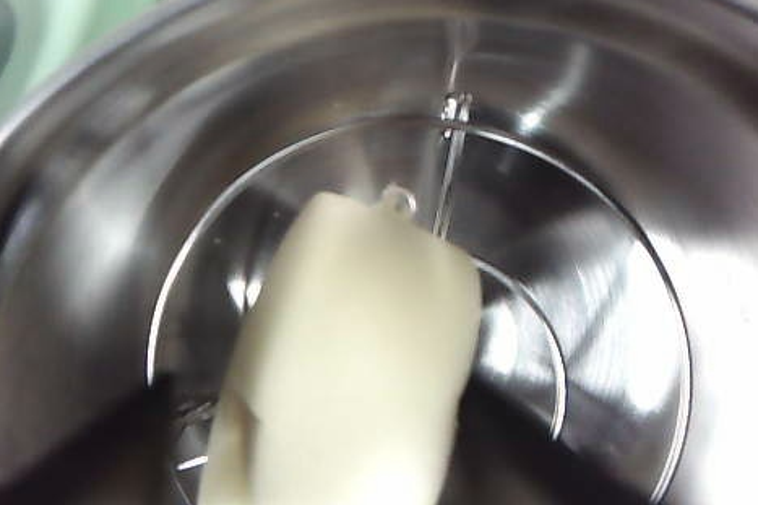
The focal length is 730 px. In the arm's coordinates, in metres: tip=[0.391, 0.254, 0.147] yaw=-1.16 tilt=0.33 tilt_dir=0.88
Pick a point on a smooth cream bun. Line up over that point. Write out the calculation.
Smooth cream bun: pixel (346, 392)
Where the gripper would land: (317, 394)
Offset right in the picture ≈ 0.006 m
Offset up in the picture ≈ 0.006 m
Picture right, in the arm's axes = (cos(yaw), sin(yaw)) = (cos(-1.16), sin(-1.16)) = (0.399, -0.917)
Picture up, in the arm's axes = (-sin(yaw), cos(yaw)) = (0.917, 0.399)
Move = offset right × picture right + offset up × picture up = 0.006 × (0.399, -0.917) + 0.006 × (0.917, 0.399) = (0.008, -0.003) m
New position = tip + move = (0.391, 0.254) + (0.008, -0.003) = (0.399, 0.251) m
Length of the move = √(0.008² + (-0.003)²) = 0.009 m
Lined up before the move (within 0.02 m)? 0.009 < 0.02, so yes
